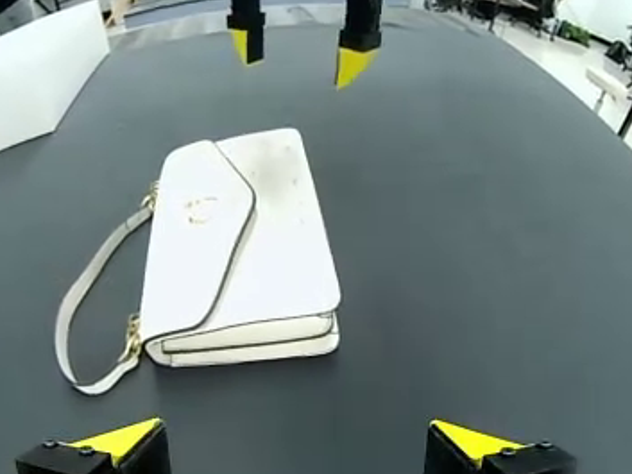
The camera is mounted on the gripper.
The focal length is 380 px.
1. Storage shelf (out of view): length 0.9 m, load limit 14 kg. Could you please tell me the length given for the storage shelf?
0.9 m
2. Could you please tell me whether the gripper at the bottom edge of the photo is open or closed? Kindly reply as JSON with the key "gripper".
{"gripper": "open"}
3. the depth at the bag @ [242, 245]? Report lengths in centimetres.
26.1
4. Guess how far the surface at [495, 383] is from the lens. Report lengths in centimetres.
25.2
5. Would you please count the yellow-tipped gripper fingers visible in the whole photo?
Four yellow-tipped fingers
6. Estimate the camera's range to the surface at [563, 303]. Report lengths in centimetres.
30.3
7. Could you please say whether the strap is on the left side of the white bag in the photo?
Yes, the strap is on the left side of the bag.
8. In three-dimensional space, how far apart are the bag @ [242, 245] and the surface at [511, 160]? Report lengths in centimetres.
37.8
